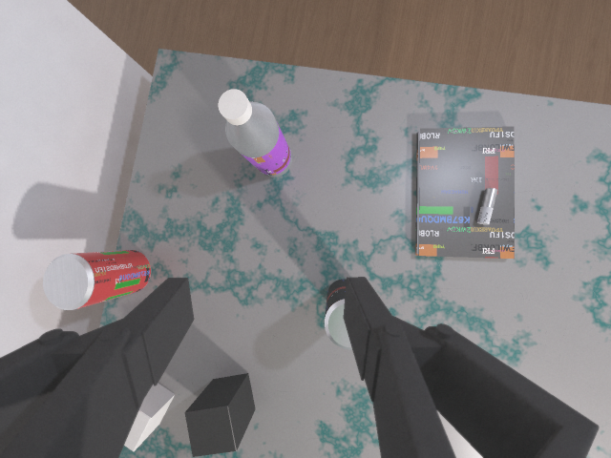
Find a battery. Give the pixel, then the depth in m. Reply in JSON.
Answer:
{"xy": [487, 206], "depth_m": 0.345}

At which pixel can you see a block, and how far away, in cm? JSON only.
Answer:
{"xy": [149, 415], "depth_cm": 36.1}

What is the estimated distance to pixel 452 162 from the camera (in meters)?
0.365

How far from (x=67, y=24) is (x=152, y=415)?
617mm

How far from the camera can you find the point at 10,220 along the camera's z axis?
370 mm

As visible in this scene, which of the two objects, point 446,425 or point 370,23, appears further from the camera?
point 370,23

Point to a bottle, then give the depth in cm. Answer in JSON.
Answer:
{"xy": [255, 134], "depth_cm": 27.2}

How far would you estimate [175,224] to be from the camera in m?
0.425

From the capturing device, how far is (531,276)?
0.361 m

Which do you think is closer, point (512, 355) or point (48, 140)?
point (512, 355)

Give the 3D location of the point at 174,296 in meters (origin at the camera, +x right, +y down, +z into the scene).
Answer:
(-0.047, 0.024, 0.089)

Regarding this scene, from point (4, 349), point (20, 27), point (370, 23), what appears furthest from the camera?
point (370, 23)

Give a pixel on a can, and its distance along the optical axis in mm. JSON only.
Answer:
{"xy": [336, 315], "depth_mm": 258}

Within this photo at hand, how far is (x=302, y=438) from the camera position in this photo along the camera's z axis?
389 millimetres

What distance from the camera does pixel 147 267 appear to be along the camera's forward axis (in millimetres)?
415

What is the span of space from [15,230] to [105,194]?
155 millimetres

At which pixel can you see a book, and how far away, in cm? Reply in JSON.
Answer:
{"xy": [461, 191], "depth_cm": 36.2}

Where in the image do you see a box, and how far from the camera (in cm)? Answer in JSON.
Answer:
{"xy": [221, 415], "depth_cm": 32.3}

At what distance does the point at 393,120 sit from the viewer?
390 mm

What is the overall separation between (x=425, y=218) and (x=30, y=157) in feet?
1.987

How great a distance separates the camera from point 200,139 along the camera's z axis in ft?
1.395

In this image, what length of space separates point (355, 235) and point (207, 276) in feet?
0.833

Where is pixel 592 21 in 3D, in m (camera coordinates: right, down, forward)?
(1.261, -0.913, 1.090)
